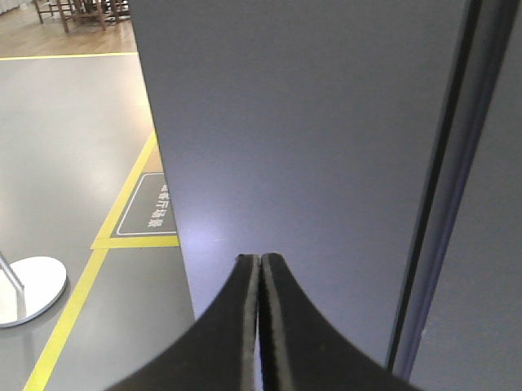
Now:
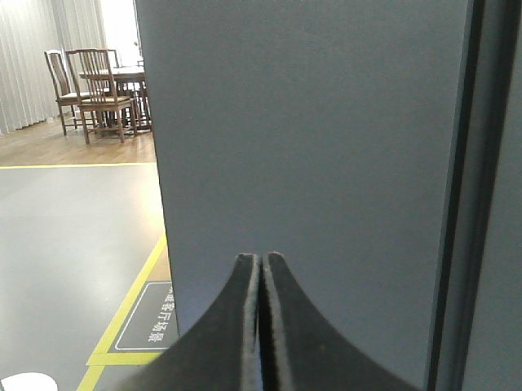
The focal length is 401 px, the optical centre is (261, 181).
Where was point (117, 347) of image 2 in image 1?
[118, 232]
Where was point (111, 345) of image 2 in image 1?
[113, 231]
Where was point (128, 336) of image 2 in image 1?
[128, 223]
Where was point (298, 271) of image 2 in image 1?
[290, 150]
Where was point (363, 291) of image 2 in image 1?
[355, 168]
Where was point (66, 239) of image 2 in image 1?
[57, 133]
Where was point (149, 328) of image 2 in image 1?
[148, 215]
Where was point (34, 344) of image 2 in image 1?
[38, 231]
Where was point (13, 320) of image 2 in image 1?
[14, 210]
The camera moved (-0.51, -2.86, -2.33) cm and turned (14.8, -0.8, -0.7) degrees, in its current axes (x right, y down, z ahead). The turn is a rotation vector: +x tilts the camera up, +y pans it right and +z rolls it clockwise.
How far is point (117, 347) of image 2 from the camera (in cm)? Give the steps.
Match in image 1: (118, 232)
Lens distortion: small
With the camera's turn undone = (118, 232) rotated by (-14.8, 0.8, 0.7) degrees = (113, 341)
Disparity in y = 341 - 347 = -6 px, too small to triangulate
Estimated depth ≈ 149.2 cm
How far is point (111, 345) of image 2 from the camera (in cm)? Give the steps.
Match in image 1: (113, 231)
Lens distortion: small
With the camera's turn undone = (113, 231) rotated by (-14.8, 0.8, 0.7) degrees = (108, 340)
Disparity in y = 340 - 345 = -5 px, too small to triangulate
Estimated depth ≈ 149.9 cm
